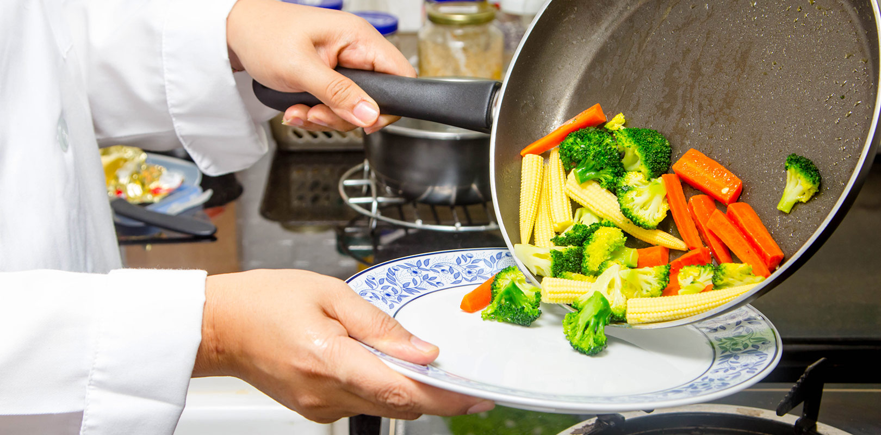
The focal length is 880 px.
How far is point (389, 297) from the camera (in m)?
0.541
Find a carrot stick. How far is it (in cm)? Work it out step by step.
Location: (565, 129)
Endpoints: (521, 155), (602, 110)
Apparent size = sqrt((602 - 521)^2 + (155 - 110)^2) = 93 px
Real size: about 5.9 cm
Distance from the camera = focal length * real size / apparent size = 880 * 5.9 / 93 = 55.8 cm
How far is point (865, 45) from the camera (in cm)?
43.8
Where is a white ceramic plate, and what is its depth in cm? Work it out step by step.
Location: (549, 350)
Endpoints: (355, 291), (760, 379)
Apparent size = sqrt((760 - 355)^2 + (379 - 291)^2) = 414 px
Real size: about 23.6 cm
Distance from the camera = focal length * real size / apparent size = 880 * 23.6 / 414 = 50.2 cm
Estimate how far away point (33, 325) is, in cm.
44.5
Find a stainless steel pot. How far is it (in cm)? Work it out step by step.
Location: (430, 162)
Endpoints: (364, 146), (489, 175)
Apparent size = sqrt((489 - 364)^2 + (175 - 146)^2) = 128 px
Real size: about 10.7 cm
Distance from the camera = focal length * real size / apparent size = 880 * 10.7 / 128 = 73.6 cm
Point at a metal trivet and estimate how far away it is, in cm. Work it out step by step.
Location: (407, 210)
Endpoints: (338, 187), (495, 229)
Apparent size = sqrt((495 - 338)^2 + (229 - 187)^2) = 163 px
Real size: about 15.3 cm
Distance from the camera = focal length * real size / apparent size = 880 * 15.3 / 163 = 82.6 cm
